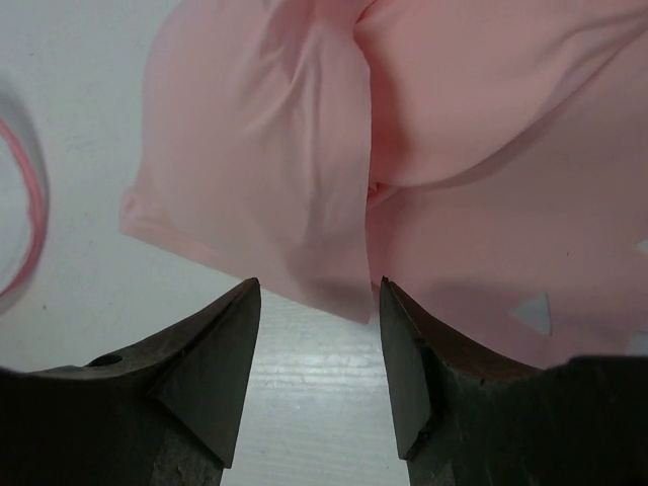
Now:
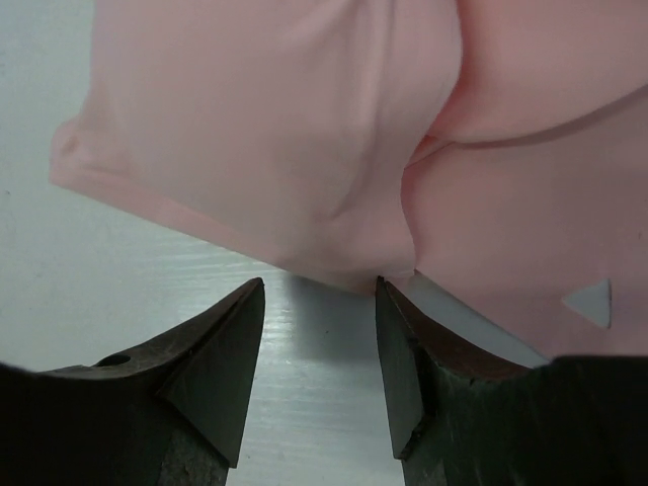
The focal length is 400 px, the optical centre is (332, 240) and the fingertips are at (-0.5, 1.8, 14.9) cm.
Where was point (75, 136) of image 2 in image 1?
[133, 196]
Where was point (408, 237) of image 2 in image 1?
[366, 267]
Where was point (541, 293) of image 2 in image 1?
[491, 306]
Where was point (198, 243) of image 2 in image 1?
[220, 274]
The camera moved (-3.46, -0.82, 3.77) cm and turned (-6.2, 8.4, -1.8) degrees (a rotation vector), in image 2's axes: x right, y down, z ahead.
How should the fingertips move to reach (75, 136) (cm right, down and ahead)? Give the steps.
Match in image 1: (133, 196)
Lens distortion: small, but there's too little parallax to triangulate reliably
Depth ≈ 17.7 cm
Right of the camera ≈ -11.5 cm
Down from the camera ≈ -4.7 cm
From the fingertips = (right, down, depth) − fingertips = (-11.5, -4.7, 17.7) − (-0.5, 1.8, 14.9) = (-11.0, -6.5, 2.8) cm
Is that point where the fingertips would close? no
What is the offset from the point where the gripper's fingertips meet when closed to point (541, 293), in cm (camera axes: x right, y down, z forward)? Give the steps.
Match in image 1: (491, 306)
Lens distortion: small
Without the rotation = (491, 306) rotated by (6.2, -8.4, 1.8) degrees = (424, 264)
Shift in x = 424 − 541 = -117 px
Pixels from centre = 424 − 332 = 92 px
Depth = (focal length × move right − pixels from centre × move ahead) / shift = (400 × (-3.46) − 92 × 3.77) / (-117) = (-1384 − 346.84) / (-117) = -1730.84 / (-117) = 14.8 cm
Right of the camera = (x − centre x) × depth / focal length = (541 − 332) × 14.8 / 400 = 7.7 cm
Down from the camera = (y − centre y) × depth / focal length = (293 − 240) × 14.8 / 400 = 2.0 cm
From the fingertips = (right, down, depth) − fingertips = (7.7, 2.0, 14.8) − (-0.5, 1.8, 14.9) = (8.2, 0.2, -0.1) cm
Is that point where the fingertips would close? no
